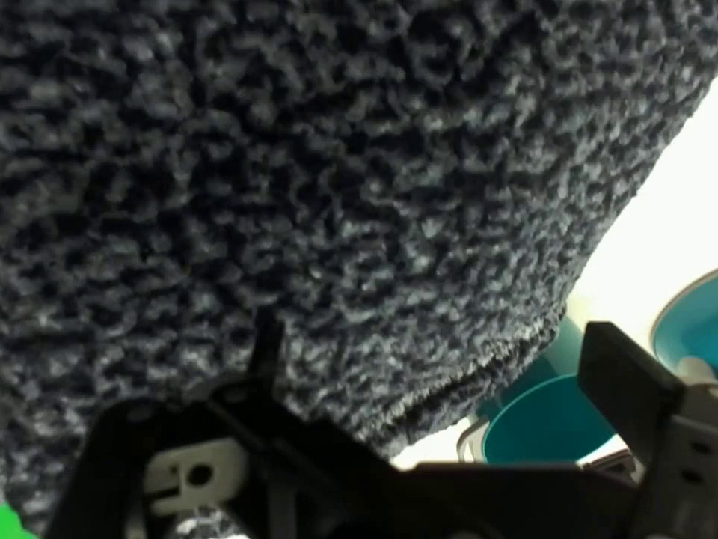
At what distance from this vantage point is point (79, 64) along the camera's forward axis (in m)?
0.144

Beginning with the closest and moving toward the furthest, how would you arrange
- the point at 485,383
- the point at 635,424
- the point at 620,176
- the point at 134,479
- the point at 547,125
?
1. the point at 134,479
2. the point at 635,424
3. the point at 547,125
4. the point at 620,176
5. the point at 485,383

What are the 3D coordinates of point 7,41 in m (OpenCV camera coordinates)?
(-0.091, -0.059, 0.137)

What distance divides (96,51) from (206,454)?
4.31 inches

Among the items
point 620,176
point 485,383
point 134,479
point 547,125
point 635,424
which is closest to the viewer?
point 134,479

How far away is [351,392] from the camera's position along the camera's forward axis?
20.6 centimetres

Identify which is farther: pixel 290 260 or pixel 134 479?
pixel 290 260

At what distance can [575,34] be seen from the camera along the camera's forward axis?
0.168m

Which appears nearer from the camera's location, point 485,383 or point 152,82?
point 152,82

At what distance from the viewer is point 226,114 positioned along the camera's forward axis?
0.157m

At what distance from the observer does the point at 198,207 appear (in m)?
0.160

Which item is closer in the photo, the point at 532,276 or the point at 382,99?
the point at 382,99

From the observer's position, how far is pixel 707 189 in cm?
38.8

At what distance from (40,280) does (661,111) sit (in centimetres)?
22.1

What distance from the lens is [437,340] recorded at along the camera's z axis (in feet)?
0.702

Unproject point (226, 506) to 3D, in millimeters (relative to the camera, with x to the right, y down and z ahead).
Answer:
(-28, 49, 113)

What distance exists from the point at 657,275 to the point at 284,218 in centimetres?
36.1

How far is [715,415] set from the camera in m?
0.111

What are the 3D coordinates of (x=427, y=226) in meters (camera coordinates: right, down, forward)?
(0.022, -0.014, 0.180)

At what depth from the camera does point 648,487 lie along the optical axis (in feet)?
0.272

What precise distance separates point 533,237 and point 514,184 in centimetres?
3.4

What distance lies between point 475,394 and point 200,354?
0.143 meters

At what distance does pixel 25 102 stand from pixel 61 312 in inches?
2.27
